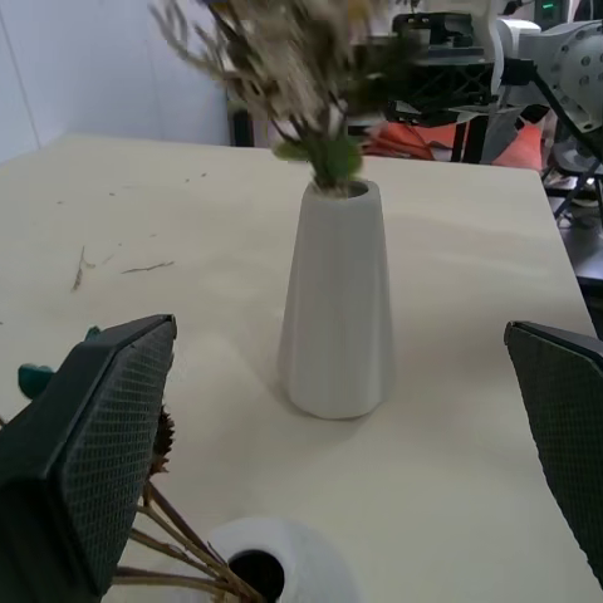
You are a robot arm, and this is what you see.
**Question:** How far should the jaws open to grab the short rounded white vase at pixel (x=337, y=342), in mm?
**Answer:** Approximately 60 mm.

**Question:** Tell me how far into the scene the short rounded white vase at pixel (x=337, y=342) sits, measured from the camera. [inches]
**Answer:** Approximately 11.5 in.

